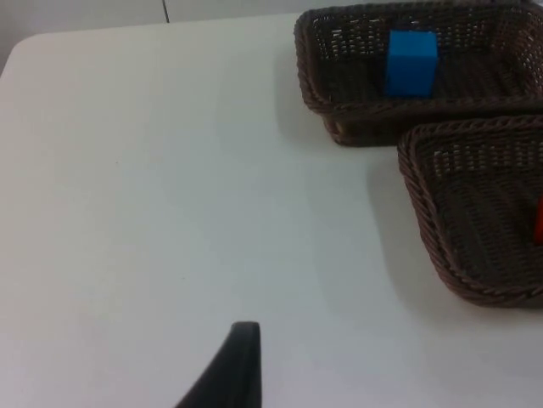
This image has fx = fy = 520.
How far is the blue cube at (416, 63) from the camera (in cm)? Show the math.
Physical size ≈ 5.1 cm
Opposite edges: (387, 62), (436, 65)
Apparent size = √((436 - 387)² + (65 - 62)²) = 49 px
Distance = focal length × physical size / apparent size = 520 × 5.1 / 49 = 54.1 cm
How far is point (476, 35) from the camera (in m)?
0.628
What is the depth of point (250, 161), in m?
0.556
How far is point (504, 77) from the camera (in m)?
0.606
